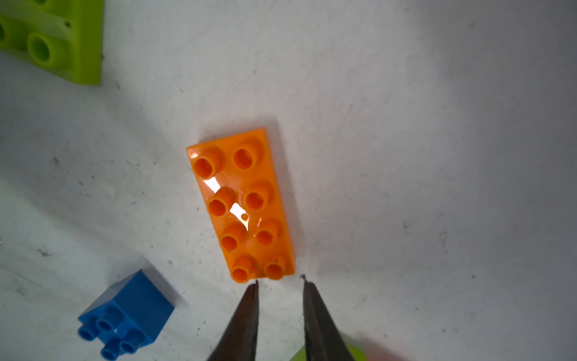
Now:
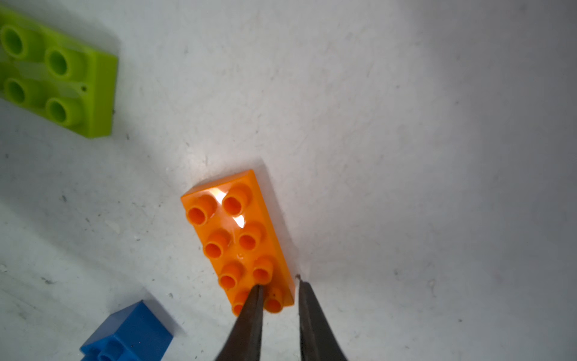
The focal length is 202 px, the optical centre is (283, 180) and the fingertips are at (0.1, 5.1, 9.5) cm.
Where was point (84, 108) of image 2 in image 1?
[69, 48]
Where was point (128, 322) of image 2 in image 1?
[127, 291]
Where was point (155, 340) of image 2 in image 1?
[155, 312]
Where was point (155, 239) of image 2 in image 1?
[151, 201]
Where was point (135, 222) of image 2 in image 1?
[131, 183]
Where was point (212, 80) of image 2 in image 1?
[204, 14]
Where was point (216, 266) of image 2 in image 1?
[217, 227]
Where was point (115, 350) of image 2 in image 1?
[113, 316]
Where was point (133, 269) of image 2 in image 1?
[130, 236]
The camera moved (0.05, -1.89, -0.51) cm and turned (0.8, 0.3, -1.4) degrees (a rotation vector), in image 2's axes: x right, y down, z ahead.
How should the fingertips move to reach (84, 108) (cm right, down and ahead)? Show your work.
Match in image 1: (69, 48)
Lens distortion: small
Corrected for the turn = (69, 48) rotated by (-0.8, -0.3, 1.4) degrees = (72, 46)
Parallax in y = 46 - 108 = -62 px
Pixels from centre = 46 - 180 = -134 px
Depth = (focal length * move down - pixels from centre * move ahead) / parallax = (202 * (-1.89) - (-134) * (-0.51)) / (-62) = (-381.78 - 68.34) / (-62) = -450.12 / (-62) = 7.3 cm
Right of the camera: about -7.2 cm
Down from the camera: about -2.4 cm
Offset = (right, down, depth) - fingertips = (-7.2, -2.4, 7.3) - (0.1, 5.1, 9.5) = (-7.3, -7.5, -2.2) cm
Between the fingers? no
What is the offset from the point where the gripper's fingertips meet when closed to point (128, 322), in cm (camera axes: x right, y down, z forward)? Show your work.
Match in image 1: (127, 291)
Lens distortion: small
Corrected for the turn = (127, 291) rotated by (-0.8, -0.3, 1.4) degrees = (121, 291)
Parallax in y = 291 - 322 = -31 px
Pixels from centre = 291 - 180 = 111 px
Depth = (focal length * move down - pixels from centre * move ahead) / parallax = (202 * (-1.89) - 111 * (-0.51)) / (-31) = (-381.78 - (-56.61)) / (-31) = -325.17 / (-31) = 10.5 cm
Right of the camera: about -8.1 cm
Down from the camera: about 6.9 cm
Offset = (right, down, depth) - fingertips = (-8.1, 6.9, 10.5) - (0.1, 5.1, 9.5) = (-8.2, 1.8, 1.0) cm
Between the fingers? no
